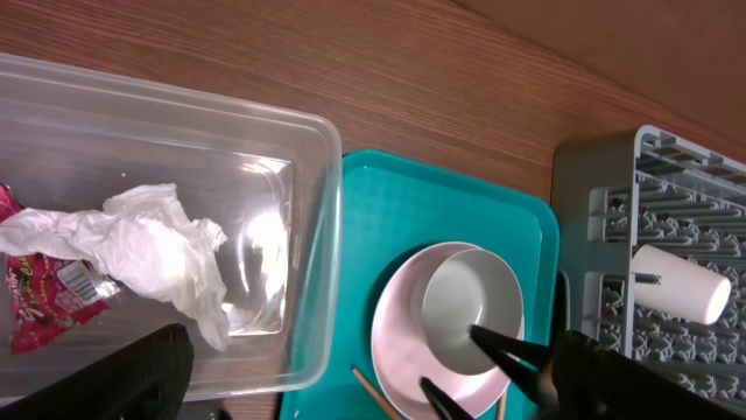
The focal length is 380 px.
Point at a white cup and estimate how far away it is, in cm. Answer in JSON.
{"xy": [690, 295], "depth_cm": 40.8}
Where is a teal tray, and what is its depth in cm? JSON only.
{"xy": [415, 205], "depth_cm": 40.8}
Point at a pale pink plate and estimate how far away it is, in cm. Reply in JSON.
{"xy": [405, 361], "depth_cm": 38.4}
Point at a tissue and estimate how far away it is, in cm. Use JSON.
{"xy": [141, 243], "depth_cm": 26.1}
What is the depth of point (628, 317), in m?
0.38
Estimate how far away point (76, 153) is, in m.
0.29
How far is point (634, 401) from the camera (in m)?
0.07
